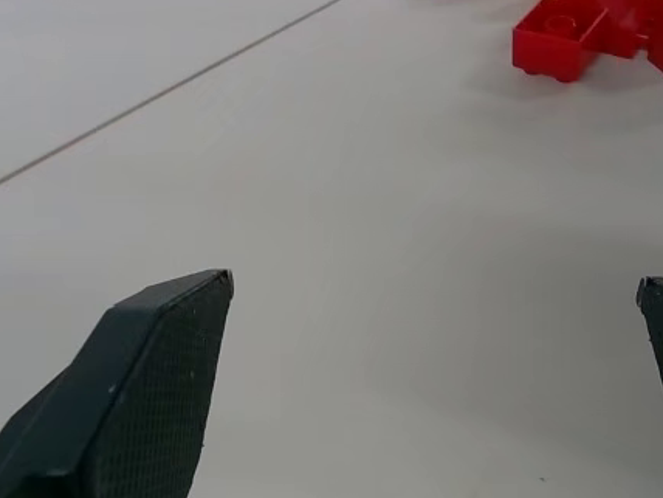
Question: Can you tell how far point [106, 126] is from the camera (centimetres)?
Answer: 28 centimetres

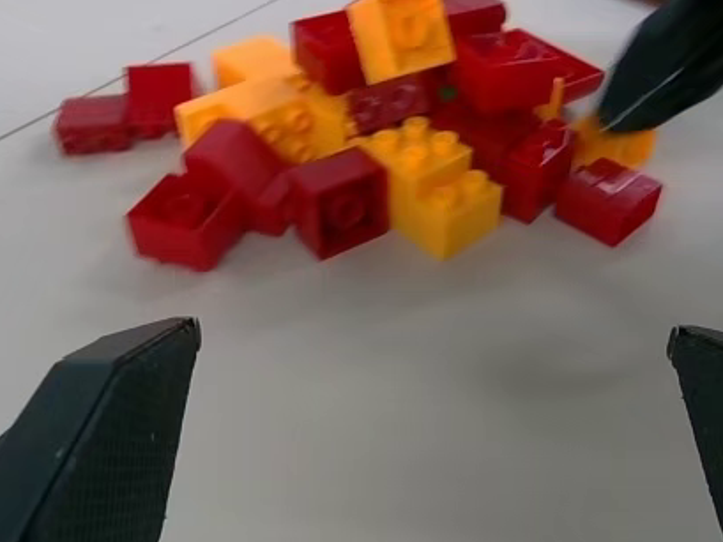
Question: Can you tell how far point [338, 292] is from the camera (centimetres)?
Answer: 24 centimetres

